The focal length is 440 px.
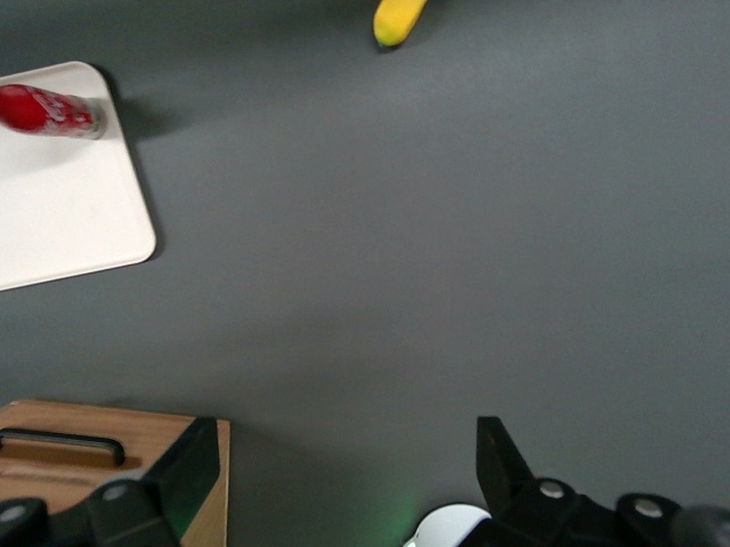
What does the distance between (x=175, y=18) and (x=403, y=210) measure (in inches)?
14.67

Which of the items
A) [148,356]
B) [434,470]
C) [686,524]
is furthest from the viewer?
[434,470]

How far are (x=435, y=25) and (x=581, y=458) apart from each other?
67.0 cm

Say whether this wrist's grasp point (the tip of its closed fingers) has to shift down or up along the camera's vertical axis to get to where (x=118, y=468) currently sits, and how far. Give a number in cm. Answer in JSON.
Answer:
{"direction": "down", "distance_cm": 19.0}

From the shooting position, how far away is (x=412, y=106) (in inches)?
22.26

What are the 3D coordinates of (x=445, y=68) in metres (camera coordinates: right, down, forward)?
(0.095, -0.261, 0.555)

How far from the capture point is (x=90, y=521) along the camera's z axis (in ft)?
0.297

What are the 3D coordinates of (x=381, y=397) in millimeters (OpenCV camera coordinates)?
(17, 186, 664)

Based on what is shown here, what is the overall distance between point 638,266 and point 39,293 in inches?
33.63

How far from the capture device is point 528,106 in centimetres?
56.6

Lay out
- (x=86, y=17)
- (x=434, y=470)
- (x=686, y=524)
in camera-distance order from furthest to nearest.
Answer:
(x=434, y=470) → (x=86, y=17) → (x=686, y=524)

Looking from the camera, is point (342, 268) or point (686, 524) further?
point (342, 268)

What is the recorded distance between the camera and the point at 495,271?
618mm

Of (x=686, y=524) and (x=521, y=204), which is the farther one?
(x=521, y=204)

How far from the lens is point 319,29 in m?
0.544

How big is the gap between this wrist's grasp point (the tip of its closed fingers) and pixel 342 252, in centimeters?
46.5

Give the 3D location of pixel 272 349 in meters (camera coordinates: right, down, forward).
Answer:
(-0.144, 0.110, 0.645)

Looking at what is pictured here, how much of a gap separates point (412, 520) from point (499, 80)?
2.227ft

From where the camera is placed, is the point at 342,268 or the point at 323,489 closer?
the point at 342,268

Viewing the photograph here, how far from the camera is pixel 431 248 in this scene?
61.0 centimetres

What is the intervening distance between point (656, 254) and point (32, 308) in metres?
0.895

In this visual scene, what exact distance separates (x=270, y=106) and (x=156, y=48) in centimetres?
15.7

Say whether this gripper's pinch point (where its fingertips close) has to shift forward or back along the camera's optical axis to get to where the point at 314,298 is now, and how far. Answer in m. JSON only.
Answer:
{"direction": "forward", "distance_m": 0.472}

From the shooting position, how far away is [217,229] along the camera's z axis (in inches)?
23.75

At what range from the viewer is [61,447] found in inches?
22.19

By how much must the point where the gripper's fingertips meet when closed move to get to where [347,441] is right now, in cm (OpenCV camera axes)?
(-2.6, 20.8, 52.7)

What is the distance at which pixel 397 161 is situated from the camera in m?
0.582
